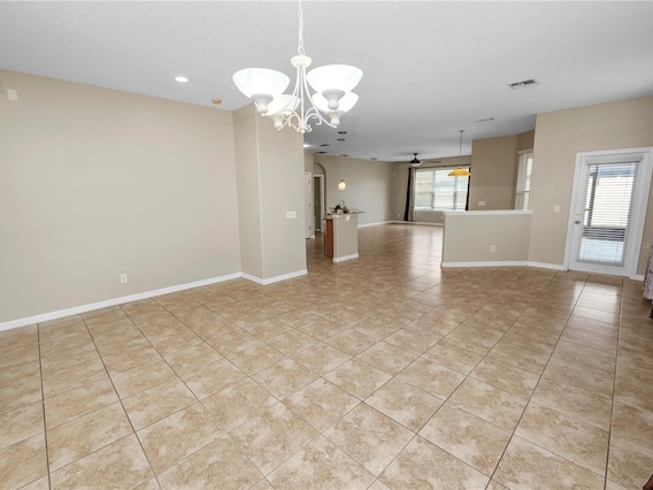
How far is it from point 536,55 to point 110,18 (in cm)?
379

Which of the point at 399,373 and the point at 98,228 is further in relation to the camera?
the point at 98,228

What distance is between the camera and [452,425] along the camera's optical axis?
75.5 inches

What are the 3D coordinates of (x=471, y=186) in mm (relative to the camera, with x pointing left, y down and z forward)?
(-3718, -1494, 7928)

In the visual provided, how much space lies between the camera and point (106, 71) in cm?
313

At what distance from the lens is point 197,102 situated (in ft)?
13.9

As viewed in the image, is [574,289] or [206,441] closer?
[206,441]

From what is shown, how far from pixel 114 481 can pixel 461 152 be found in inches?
450

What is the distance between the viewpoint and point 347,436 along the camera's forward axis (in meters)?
1.81

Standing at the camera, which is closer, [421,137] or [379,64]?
[379,64]

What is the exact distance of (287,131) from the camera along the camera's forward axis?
15.4ft

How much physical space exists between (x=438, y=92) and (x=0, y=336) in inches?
232

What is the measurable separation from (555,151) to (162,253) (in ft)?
21.6

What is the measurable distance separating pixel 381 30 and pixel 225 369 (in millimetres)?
3090

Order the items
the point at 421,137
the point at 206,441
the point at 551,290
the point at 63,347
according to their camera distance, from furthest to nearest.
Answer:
1. the point at 421,137
2. the point at 551,290
3. the point at 63,347
4. the point at 206,441

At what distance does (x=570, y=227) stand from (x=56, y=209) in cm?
758

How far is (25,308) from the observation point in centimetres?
330

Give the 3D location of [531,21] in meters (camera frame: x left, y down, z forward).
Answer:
(-1.60, -1.75, 2.44)

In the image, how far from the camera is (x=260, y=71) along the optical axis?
171 centimetres

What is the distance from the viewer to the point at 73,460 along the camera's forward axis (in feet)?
5.28

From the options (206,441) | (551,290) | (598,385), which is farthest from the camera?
(551,290)

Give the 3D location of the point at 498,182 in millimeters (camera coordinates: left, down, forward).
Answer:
(-4190, -1537, 7580)

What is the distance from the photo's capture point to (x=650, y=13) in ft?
7.80
